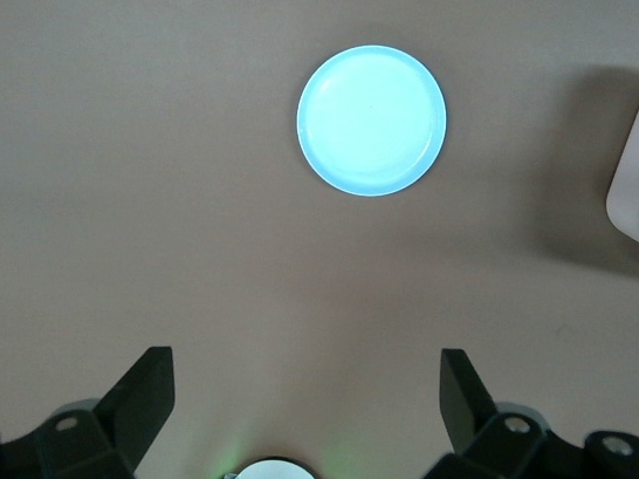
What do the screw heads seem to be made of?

Metal

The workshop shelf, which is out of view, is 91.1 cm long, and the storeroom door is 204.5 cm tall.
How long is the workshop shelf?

91.1 cm

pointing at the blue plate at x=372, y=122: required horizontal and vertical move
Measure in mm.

Centering the claw on the blue plate at x=372, y=122 means moving it 58 mm right and 128 mm up.

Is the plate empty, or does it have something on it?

It is empty.

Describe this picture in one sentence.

A round light blue plate lies on a plain greyish surface, with two black gripper fingers at the bottom and part of a white object at the right edge.

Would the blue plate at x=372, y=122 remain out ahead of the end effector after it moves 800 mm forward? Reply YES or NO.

NO

